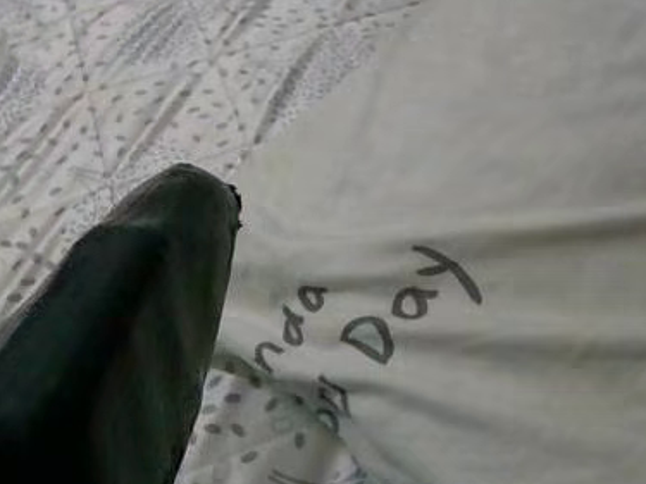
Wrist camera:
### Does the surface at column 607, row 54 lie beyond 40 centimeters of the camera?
No.

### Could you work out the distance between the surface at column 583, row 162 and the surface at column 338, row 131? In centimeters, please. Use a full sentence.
The surface at column 338, row 131 lies at a distance from the surface at column 583, row 162 of about 12.3 centimeters.

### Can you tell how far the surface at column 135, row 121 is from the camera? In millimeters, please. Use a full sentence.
The surface at column 135, row 121 lies at roughly 533 millimeters from the camera.

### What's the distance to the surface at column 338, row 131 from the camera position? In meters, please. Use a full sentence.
Looking through the camera, the surface at column 338, row 131 is about 0.348 meters away.

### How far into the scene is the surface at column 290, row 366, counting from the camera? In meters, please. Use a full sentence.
From the lens, the surface at column 290, row 366 is about 0.315 meters away.

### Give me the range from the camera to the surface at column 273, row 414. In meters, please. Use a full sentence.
Along the camera's viewing axis, the surface at column 273, row 414 is 0.401 meters out.

